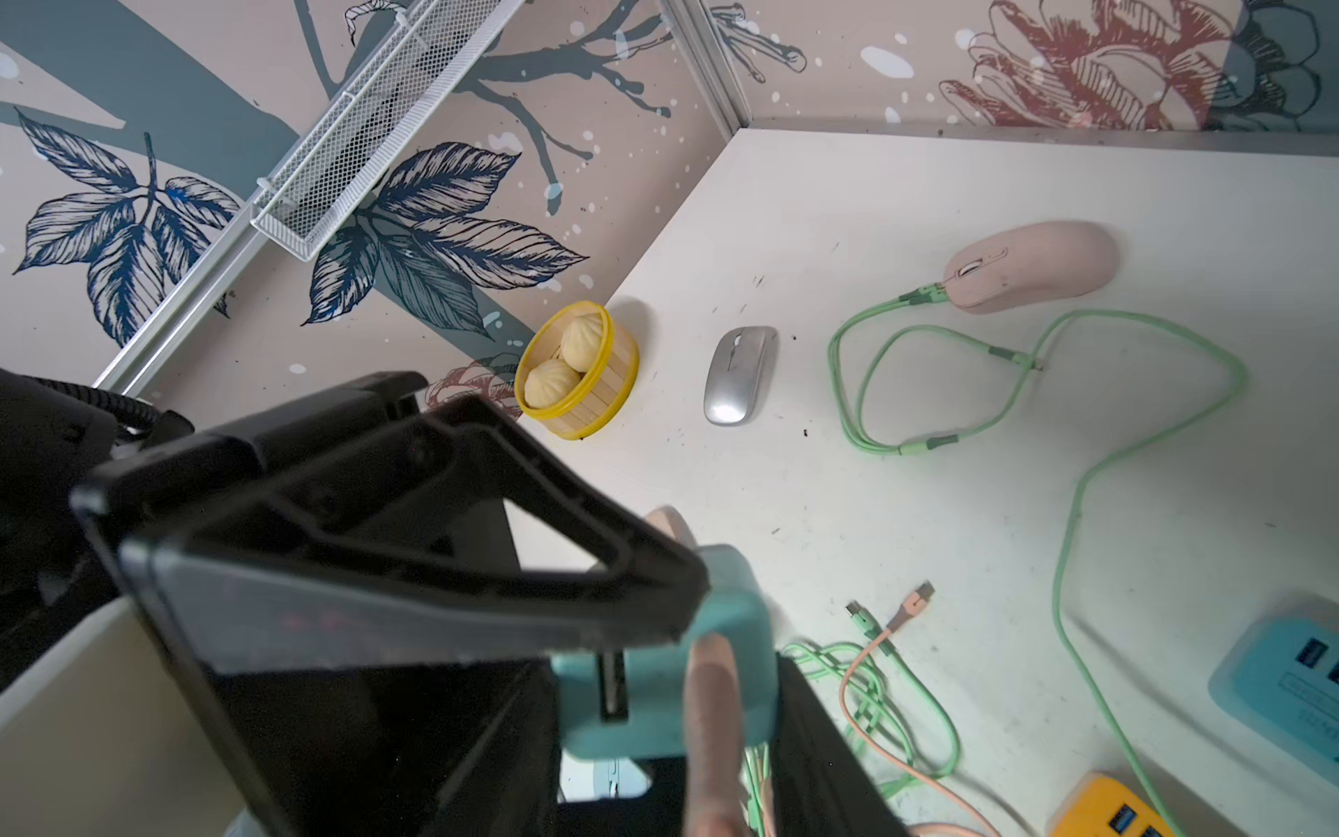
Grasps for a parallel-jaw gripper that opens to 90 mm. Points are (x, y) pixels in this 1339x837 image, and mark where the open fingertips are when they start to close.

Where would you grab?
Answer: [[697, 398], [774, 388]]

